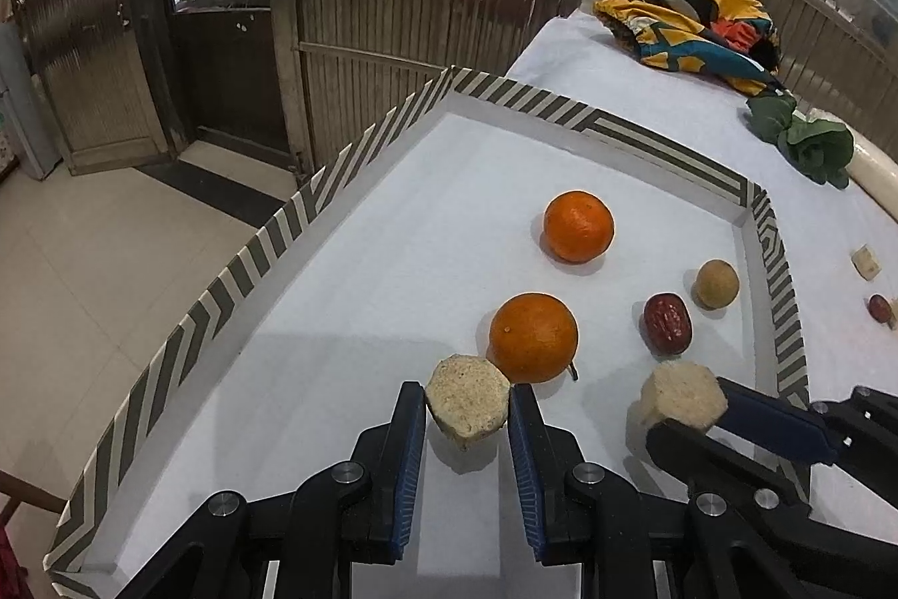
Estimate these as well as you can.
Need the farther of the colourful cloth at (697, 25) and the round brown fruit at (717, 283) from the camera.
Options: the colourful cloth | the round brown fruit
the colourful cloth
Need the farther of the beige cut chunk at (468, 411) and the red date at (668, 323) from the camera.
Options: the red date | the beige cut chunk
the red date
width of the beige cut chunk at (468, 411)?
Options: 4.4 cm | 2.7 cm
2.7 cm
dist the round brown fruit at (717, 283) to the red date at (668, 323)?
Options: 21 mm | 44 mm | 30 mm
44 mm
